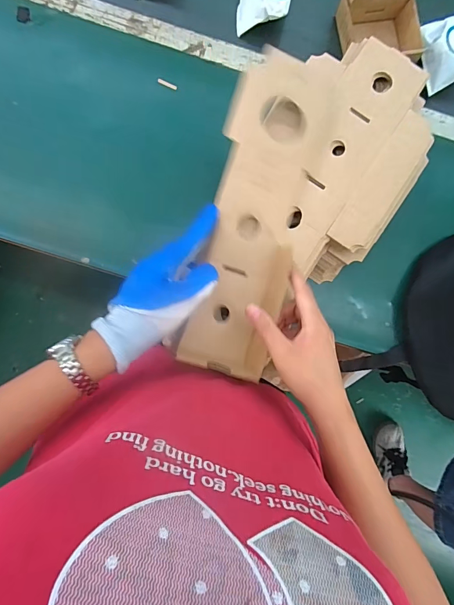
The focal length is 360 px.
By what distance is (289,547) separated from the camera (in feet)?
0.68

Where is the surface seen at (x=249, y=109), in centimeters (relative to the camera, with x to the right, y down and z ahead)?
(2.7, -22.6, 41.6)

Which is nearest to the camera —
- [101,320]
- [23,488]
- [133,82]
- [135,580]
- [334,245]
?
[135,580]

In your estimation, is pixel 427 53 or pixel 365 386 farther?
pixel 365 386

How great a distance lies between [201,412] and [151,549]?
12.4 cm

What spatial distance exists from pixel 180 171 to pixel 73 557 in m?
0.50

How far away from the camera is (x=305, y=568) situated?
0.646 ft

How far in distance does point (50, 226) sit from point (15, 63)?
248mm

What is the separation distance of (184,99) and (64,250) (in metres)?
0.29

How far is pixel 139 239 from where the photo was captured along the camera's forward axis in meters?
0.54

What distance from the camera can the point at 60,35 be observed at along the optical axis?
1.710ft

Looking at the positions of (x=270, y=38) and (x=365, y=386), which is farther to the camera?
(x=365, y=386)

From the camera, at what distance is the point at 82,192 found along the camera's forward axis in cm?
52.2

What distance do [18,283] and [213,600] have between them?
131.2 cm

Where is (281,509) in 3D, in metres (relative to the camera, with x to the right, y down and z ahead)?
(0.034, 0.129, 0.235)

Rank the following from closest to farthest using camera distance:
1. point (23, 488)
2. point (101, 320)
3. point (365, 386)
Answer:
point (23, 488) → point (101, 320) → point (365, 386)

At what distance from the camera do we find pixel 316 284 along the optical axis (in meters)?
0.54

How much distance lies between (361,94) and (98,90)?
0.37 m

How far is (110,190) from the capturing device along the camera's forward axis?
52.6 centimetres

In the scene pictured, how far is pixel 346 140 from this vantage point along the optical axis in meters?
0.45

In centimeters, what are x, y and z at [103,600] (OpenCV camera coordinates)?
(-5.3, 12.6, 16.2)

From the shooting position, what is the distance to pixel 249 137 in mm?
418

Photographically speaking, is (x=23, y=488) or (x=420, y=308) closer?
(x=23, y=488)
